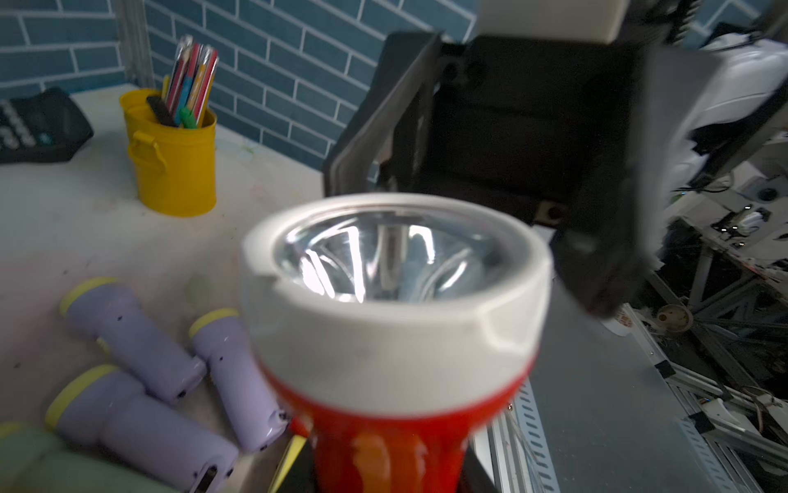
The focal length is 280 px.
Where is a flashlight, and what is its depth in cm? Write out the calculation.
Location: (99, 309)
Opposite edges: (76, 287), (195, 387)
Size in pixels = √((195 - 76)² + (387 - 287)²) = 155 px
Physical size ≈ 12.6 cm
Depth = focal length × physical size / size in pixels = 280 × 12.6 / 155 = 22.8 cm
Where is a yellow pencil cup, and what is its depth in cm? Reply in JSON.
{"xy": [173, 155], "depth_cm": 32.1}
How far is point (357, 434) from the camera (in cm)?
4.7
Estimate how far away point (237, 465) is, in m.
0.228
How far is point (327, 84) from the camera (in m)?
0.558
